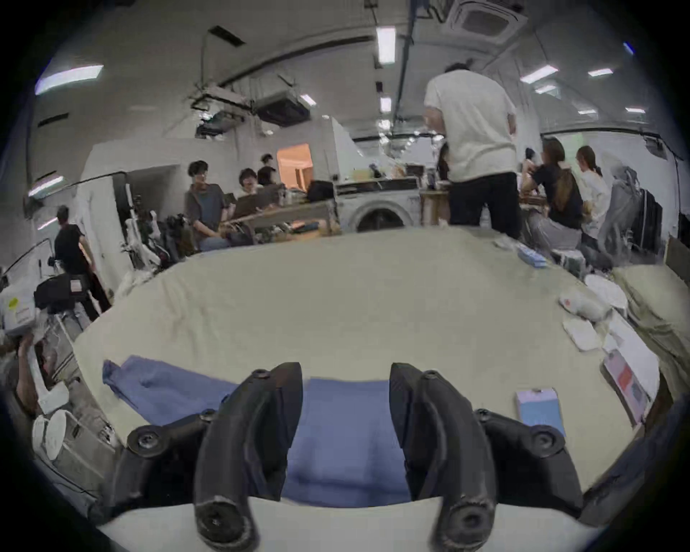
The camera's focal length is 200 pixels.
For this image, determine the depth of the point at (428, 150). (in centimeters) Approximately 667.9 cm.
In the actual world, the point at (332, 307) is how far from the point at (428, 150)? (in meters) It's about 8.676 m.
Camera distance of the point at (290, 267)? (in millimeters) Its depth is about 735 mm.
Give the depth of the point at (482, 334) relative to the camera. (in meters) The camera is 0.303 m from the point at (482, 334).
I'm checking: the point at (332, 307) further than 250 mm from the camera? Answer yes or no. yes
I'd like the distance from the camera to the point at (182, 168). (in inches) Approximately 137.1 in.
